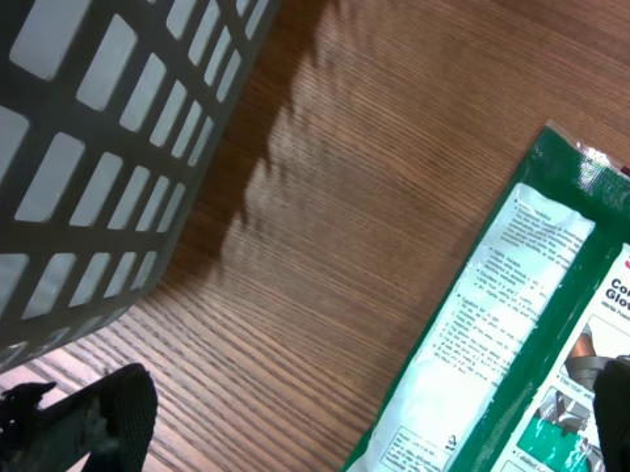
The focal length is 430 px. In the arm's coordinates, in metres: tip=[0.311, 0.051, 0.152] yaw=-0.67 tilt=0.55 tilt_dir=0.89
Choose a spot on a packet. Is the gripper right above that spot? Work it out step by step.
Packet: pixel (582, 289)
Going straight down, the gripper lands at: (374, 316)
Error right in the picture ≈ 0.120 m
Error up in the picture ≈ 0.018 m
Picture right, in the arm's axes = (cos(yaw), sin(yaw)) = (cos(-0.67), sin(-0.67)) = (0.784, -0.621)
Picture up, in the arm's axes = (-sin(yaw), cos(yaw)) = (0.621, 0.784)
Move = error right · picture right + error up · picture up = 0.120 · (0.784, -0.621) + 0.018 · (0.621, 0.784) = (0.105, -0.060) m
New position = tip + move = (0.311, 0.051) + (0.105, -0.060) = (0.416, -0.009) m
Length of the move = √(0.105² + (-0.060)²) = 0.121 m
Lined up (within 0.02 m)? 0.121 ≥ 0.02, so no
